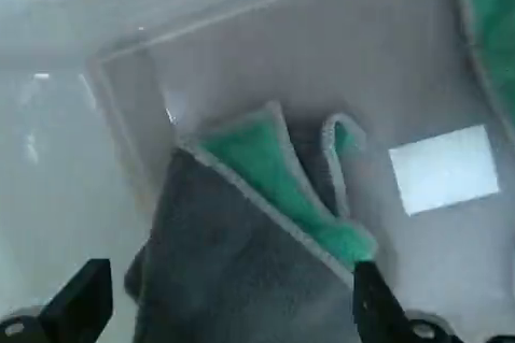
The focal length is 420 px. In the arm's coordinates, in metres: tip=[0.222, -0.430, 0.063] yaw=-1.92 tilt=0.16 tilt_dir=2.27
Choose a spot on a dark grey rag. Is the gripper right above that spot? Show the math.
Dark grey rag: pixel (244, 281)
Going straight down, the gripper lands at: (239, 248)
Offset right in the picture ≈ 0.002 m
Offset up in the picture ≈ -0.012 m
Picture right, in the arm's axes = (cos(yaw), sin(yaw)) = (cos(-1.92), sin(-1.92)) = (-0.342, -0.940)
Picture up, in the arm's axes = (-sin(yaw), cos(yaw)) = (0.940, -0.342)
Move = offset right × picture right + offset up × picture up = 0.002 × (-0.342, -0.940) + (-0.012) × (0.940, -0.342) = (-0.012, 0.002) m
Target = tip + move = (0.222, -0.430) + (-0.012, 0.002) = (0.210, -0.428) m
Length of the move = √((-0.012)² + 0.002²) = 0.012 m
Lined up (within 0.02 m)? 0.012 < 0.02, so yes
